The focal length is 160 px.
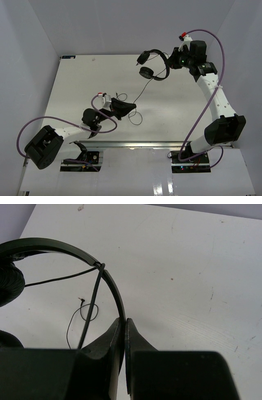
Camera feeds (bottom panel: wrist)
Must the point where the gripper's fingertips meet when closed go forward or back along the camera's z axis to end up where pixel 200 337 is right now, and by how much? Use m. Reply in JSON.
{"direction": "forward", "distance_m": 0.244}

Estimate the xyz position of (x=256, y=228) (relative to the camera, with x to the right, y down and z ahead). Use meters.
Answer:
(0.318, -0.193, 0.404)

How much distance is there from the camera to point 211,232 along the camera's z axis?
0.439m

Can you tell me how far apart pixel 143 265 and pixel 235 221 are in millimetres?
272

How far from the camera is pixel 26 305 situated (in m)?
0.612

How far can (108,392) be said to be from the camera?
0.063 metres

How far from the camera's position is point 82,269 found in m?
0.558

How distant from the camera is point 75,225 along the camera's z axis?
61.6 cm

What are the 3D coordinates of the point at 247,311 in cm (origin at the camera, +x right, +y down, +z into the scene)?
(27.4, 1.7, 37.3)

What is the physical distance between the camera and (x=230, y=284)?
39.6 cm

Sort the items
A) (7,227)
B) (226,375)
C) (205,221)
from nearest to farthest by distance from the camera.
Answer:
(226,375)
(205,221)
(7,227)

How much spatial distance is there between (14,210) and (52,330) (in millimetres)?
571

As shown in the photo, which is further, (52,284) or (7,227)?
(7,227)

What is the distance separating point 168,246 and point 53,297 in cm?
42.9

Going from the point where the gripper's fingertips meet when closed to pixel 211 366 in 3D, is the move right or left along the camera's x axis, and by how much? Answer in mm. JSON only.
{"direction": "right", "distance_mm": 23}

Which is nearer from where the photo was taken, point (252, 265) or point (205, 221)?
point (252, 265)

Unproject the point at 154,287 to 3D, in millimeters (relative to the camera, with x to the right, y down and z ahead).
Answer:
(67, -50, 460)

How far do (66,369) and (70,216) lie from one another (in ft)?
2.433

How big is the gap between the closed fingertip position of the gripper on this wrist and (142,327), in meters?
0.304

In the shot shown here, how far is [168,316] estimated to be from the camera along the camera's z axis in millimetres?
430

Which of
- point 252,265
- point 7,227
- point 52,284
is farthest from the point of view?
point 7,227

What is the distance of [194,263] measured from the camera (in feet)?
1.434

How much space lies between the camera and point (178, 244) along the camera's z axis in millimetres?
463

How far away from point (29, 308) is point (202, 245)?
0.630 metres

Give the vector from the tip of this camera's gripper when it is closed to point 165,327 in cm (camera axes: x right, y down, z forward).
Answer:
(9.7, 4.4, 27.8)

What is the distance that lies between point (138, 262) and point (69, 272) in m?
0.259

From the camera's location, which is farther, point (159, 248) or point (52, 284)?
point (52, 284)
